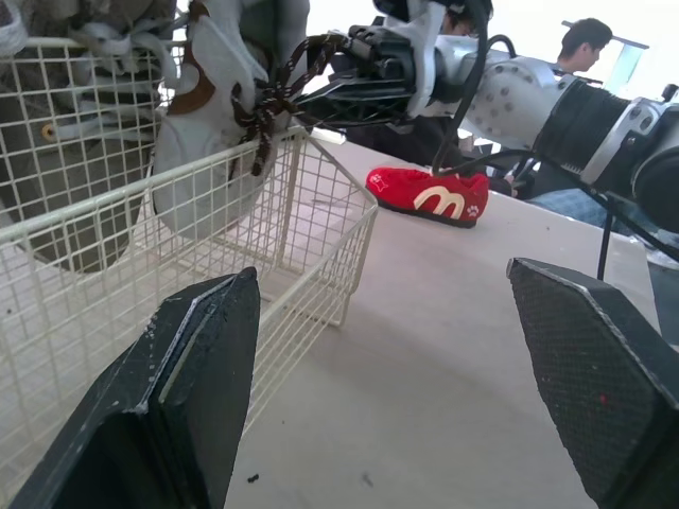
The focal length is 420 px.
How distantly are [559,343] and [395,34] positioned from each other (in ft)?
0.785

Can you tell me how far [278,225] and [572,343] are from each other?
296 millimetres

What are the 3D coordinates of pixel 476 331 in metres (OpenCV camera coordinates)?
(0.111, 0.066, 0.346)

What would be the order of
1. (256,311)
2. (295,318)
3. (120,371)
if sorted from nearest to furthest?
(120,371), (256,311), (295,318)

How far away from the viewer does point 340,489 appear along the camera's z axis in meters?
0.210

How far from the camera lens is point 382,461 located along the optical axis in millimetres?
227

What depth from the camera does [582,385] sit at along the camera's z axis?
0.072 m

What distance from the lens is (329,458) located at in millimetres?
224

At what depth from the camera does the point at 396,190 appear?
545 mm

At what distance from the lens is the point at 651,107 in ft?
0.820

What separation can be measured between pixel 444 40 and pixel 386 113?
0.066 metres

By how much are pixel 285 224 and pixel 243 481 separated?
0.194m

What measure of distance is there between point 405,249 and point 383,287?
0.306ft

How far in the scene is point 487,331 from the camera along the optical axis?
0.348 meters

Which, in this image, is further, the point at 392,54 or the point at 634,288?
the point at 634,288

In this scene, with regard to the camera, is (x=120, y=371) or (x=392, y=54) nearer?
(x=120, y=371)

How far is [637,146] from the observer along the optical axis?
25.4 centimetres

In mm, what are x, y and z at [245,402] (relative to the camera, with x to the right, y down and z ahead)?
(-19, 30, 84)

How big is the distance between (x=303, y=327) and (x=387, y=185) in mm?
288

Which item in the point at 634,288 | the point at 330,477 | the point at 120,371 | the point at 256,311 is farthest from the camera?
the point at 634,288

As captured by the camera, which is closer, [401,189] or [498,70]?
[498,70]

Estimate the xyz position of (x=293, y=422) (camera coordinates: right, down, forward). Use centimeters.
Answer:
(-2.7, 9.8, 24.0)

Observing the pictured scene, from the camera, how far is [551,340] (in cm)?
8.3
